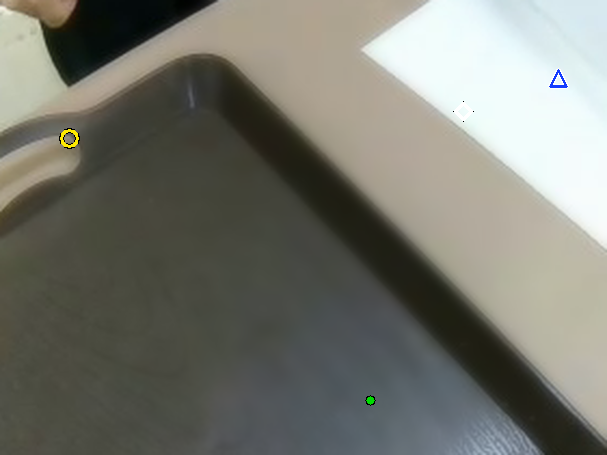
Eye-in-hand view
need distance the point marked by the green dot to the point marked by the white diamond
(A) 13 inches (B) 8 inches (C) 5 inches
B
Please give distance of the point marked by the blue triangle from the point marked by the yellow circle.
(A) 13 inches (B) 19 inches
A
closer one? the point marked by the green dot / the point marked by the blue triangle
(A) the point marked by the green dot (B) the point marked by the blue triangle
A
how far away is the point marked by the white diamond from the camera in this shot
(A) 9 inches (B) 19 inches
B
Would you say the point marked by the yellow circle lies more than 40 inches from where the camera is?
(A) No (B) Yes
A
